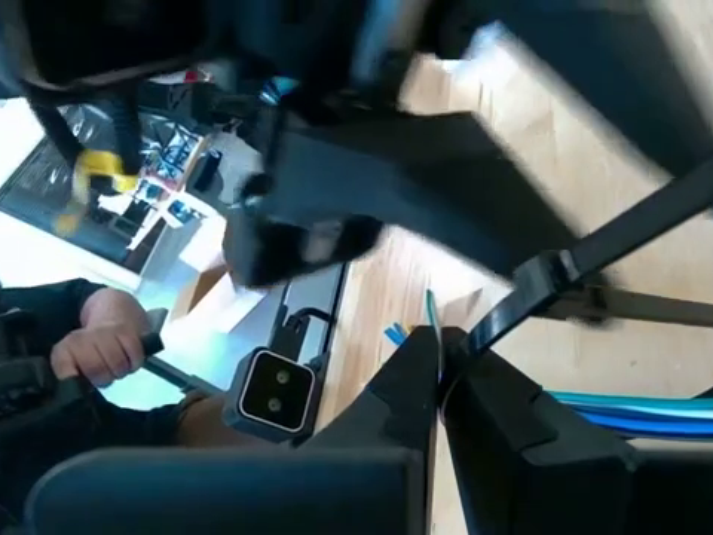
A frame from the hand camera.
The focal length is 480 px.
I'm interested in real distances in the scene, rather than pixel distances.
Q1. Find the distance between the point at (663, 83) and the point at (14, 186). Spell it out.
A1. Three thousand eight hundred ninety-five millimetres.

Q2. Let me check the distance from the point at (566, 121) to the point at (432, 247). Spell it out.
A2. One hundred four millimetres.

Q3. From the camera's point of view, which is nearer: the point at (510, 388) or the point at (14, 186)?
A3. The point at (510, 388).

